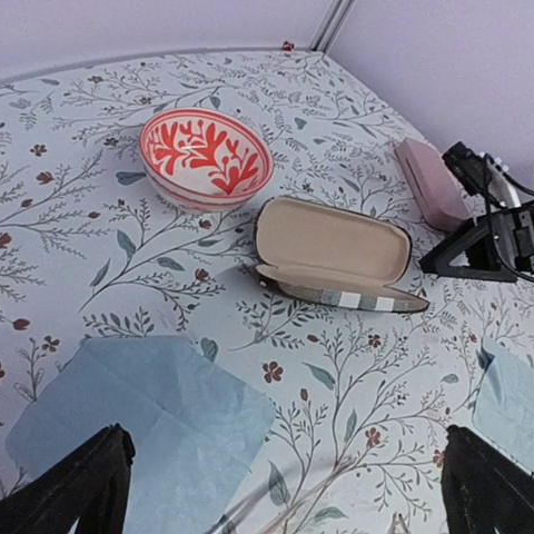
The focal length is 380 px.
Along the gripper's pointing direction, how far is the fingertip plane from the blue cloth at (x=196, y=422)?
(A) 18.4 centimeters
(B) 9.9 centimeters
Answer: B
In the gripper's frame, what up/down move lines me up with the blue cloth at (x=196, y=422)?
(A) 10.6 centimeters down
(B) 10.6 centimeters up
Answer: A
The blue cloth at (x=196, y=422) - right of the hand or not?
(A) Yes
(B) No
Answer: B
